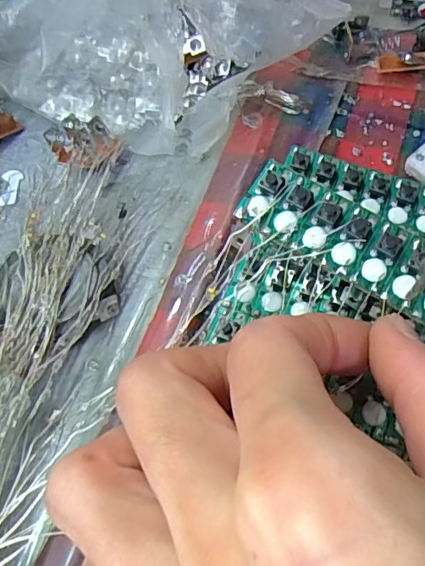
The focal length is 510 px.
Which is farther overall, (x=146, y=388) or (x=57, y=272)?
(x=57, y=272)

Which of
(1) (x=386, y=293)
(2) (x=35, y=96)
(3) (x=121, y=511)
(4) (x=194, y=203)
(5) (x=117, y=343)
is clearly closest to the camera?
(3) (x=121, y=511)

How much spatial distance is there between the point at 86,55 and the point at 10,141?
50 millimetres

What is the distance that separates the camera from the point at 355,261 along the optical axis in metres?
0.14

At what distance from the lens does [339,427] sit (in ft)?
0.25

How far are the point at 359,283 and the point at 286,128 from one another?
9.0 centimetres

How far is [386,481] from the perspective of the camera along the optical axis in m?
0.07

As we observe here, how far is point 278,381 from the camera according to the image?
90mm

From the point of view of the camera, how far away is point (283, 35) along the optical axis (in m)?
0.18

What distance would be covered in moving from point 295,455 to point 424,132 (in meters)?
0.17

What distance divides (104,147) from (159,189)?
26 mm

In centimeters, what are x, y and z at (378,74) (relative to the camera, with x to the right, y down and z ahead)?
(7.0, -8.8, 20.5)

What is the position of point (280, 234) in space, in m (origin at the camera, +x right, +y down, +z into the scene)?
(0.020, -0.014, 0.143)

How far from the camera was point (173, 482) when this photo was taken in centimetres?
9.1

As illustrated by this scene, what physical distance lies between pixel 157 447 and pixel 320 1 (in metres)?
0.17

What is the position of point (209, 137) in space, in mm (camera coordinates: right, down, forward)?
(-1, -57, 199)

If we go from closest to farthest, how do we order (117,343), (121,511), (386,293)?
(121,511) → (386,293) → (117,343)

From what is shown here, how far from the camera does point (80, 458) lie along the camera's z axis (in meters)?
0.10

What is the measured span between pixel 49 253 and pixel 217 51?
0.09 meters

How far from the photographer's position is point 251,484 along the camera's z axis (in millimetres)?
72

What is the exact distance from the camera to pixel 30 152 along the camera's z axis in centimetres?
21.7

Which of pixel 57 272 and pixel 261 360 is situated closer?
pixel 261 360

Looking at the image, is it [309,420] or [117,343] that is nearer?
[309,420]
